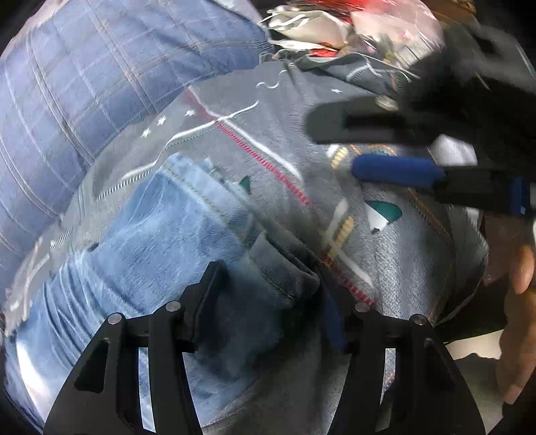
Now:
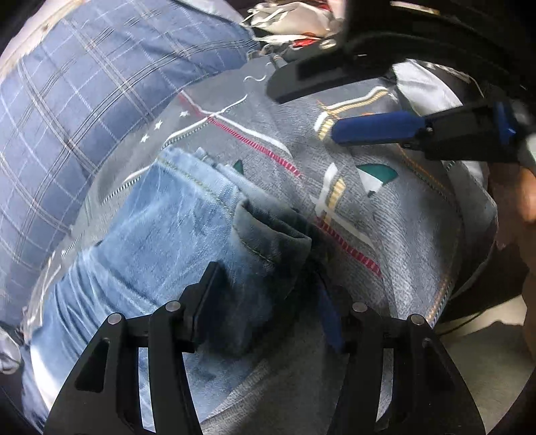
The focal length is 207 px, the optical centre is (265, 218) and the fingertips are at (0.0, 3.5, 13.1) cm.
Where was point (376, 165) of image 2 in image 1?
[384, 203]
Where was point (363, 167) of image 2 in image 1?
[371, 203]
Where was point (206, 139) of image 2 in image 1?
[213, 146]
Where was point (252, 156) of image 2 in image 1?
[260, 174]
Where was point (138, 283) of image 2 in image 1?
[135, 298]
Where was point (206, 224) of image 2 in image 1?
[211, 245]
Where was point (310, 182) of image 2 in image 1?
[318, 213]
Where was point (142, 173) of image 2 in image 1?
[142, 174]
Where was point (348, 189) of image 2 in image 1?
[355, 226]
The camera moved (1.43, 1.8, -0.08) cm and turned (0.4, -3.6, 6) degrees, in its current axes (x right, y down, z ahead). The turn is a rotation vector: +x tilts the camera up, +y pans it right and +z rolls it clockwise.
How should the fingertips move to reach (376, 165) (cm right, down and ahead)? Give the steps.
In image 1: (384, 203)
Lens distortion: too large to triangulate
Estimated depth ≈ 12.9 cm
Right of the camera ≈ 7.9 cm
Down from the camera ≈ -3.8 cm
Offset = (right, down, depth) - fingertips = (7.9, -3.8, 12.9) - (0.0, 3.5, 13.1) = (7.9, -7.3, -0.2) cm
Between the fingers? no
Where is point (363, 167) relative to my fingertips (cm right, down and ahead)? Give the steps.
In image 1: (371, 203)
Lens distortion: too large to triangulate
Estimated depth ≈ 12.9 cm
Right of the camera ≈ 6.8 cm
Down from the camera ≈ -3.5 cm
Offset = (right, down, depth) - fingertips = (6.8, -3.5, 12.9) - (0.0, 3.5, 13.1) = (6.8, -7.0, -0.2) cm
Between the fingers? no
